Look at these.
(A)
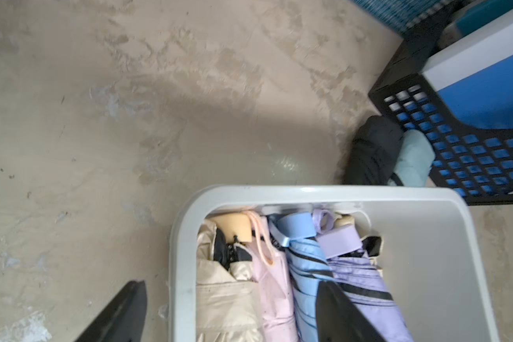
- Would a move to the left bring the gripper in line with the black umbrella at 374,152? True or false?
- False
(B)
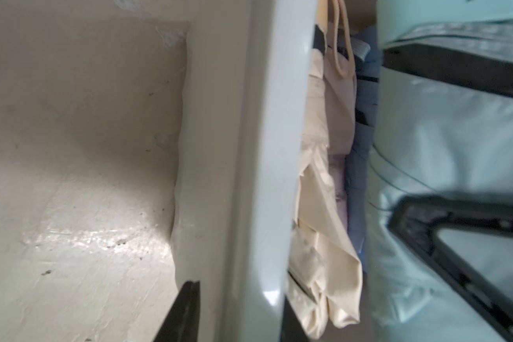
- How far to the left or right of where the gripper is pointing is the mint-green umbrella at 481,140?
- 3.6 inches right to line up with the mint-green umbrella at 481,140.
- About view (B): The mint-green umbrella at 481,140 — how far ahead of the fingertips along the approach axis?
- Around 1.0 inches to go.
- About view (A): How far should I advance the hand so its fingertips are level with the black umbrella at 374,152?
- About 10.6 inches.
